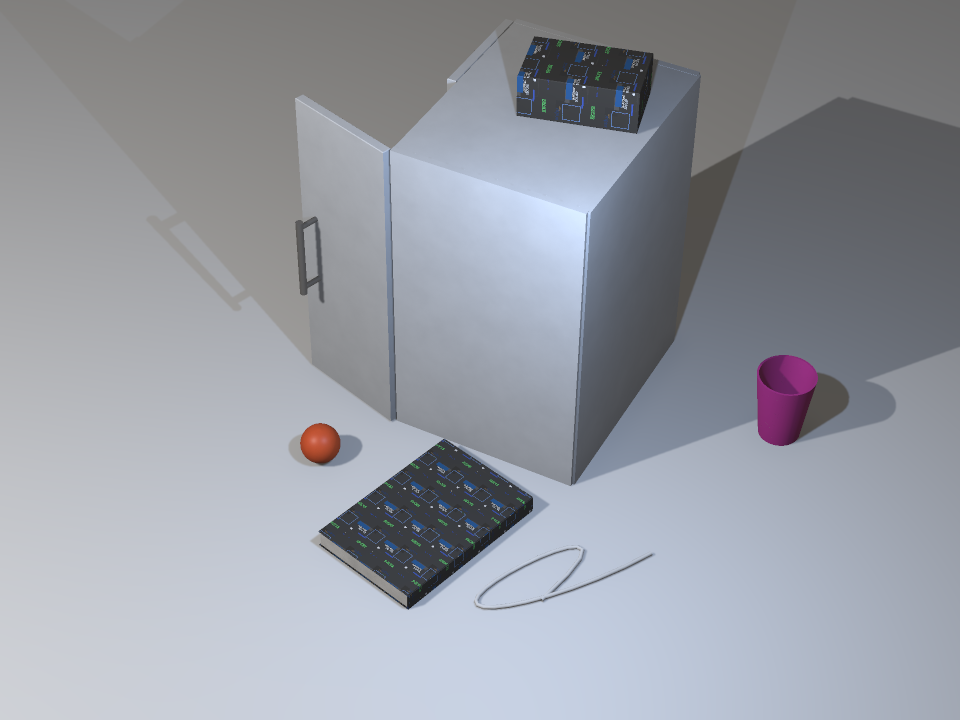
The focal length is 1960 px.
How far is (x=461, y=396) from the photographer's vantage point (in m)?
2.73

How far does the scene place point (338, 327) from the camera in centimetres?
280.3

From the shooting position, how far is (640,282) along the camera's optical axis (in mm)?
2705

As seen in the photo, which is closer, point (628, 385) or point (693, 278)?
point (628, 385)

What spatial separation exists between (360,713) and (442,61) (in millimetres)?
1465

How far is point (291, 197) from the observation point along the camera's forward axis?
322.1 centimetres

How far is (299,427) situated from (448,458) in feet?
0.77

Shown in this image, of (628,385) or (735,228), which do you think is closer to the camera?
(628,385)

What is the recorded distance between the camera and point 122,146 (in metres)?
3.32

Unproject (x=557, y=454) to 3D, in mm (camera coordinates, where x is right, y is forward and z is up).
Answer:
(107, 2706, -131)

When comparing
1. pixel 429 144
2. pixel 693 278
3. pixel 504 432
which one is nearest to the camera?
pixel 429 144

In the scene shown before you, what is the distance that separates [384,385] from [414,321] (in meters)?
0.14

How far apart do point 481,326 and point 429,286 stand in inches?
3.46

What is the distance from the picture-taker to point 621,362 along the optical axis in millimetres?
2748

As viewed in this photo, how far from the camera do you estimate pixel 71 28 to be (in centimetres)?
359.5

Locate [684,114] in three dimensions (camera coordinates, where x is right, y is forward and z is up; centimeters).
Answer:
(27.5, 263.6, 33.0)

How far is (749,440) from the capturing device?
9.201 ft
